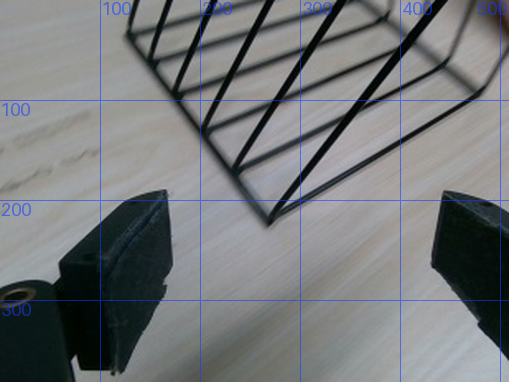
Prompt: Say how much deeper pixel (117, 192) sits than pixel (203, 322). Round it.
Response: 3cm

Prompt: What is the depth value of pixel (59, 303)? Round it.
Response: 7cm

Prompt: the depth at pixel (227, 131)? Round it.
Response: 21cm

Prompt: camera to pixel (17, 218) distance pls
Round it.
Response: 17cm

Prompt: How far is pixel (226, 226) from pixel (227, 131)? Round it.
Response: 6cm

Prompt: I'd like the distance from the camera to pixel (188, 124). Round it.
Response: 20cm

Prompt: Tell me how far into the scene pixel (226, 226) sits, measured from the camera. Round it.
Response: 18cm

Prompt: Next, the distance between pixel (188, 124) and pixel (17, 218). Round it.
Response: 9cm

